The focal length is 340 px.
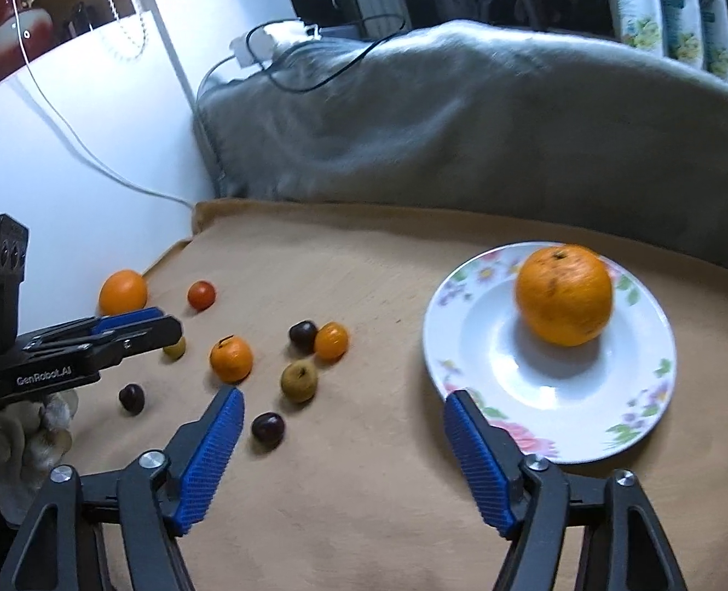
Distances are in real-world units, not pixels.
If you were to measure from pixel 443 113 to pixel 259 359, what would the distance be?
0.863ft

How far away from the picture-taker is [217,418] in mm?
88

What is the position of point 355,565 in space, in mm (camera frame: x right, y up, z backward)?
(-2, -144, -138)

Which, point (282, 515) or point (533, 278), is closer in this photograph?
point (282, 515)

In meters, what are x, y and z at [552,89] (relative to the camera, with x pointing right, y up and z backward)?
(0.150, 0.161, -0.197)

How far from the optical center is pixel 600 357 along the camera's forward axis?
190 mm

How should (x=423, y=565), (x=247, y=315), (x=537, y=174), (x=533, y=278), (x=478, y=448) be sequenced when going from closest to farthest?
(x=478, y=448) → (x=423, y=565) → (x=533, y=278) → (x=537, y=174) → (x=247, y=315)

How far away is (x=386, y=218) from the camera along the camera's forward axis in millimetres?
368

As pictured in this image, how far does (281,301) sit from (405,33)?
300 millimetres

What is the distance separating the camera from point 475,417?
0.09 meters

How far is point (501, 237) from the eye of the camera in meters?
0.30

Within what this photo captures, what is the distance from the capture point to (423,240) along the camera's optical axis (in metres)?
0.33

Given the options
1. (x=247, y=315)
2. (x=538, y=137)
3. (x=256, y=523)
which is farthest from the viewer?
(x=247, y=315)

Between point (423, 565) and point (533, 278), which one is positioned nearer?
point (423, 565)

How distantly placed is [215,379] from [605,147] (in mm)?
384

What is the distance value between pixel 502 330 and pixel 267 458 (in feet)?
0.61

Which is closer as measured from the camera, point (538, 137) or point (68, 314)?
point (538, 137)

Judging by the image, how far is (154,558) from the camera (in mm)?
38

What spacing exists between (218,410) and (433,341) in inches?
5.77

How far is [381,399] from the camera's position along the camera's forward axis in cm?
21.8

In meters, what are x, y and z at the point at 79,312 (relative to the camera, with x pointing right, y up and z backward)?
(-0.384, -0.020, -0.336)

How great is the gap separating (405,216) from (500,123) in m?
0.15

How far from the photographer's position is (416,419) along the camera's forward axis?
0.20 m
